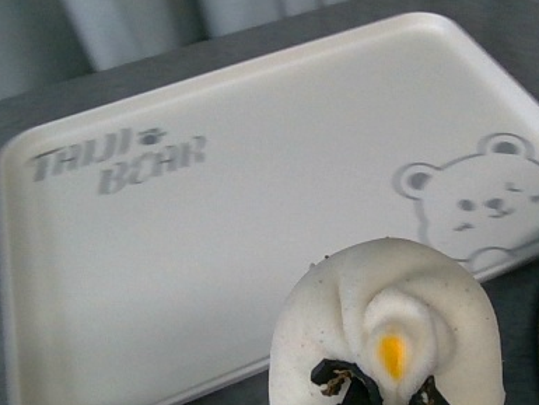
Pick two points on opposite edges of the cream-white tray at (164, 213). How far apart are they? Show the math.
True span: about 38.6 cm
Edges: (3, 307), (530, 98)
Apparent span = sqrt((530 - 3)^2 + (307 - 98)^2) = 567 px
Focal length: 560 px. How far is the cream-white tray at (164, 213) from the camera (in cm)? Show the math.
Depth = focal length * true span / apparent span = 560 * 38.6 / 567 = 38.1 cm
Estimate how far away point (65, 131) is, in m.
0.444
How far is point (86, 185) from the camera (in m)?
0.410
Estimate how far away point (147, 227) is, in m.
0.380
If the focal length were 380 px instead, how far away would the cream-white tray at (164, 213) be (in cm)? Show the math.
Depth = focal length * true span / apparent span = 380 * 38.6 / 567 = 25.9 cm
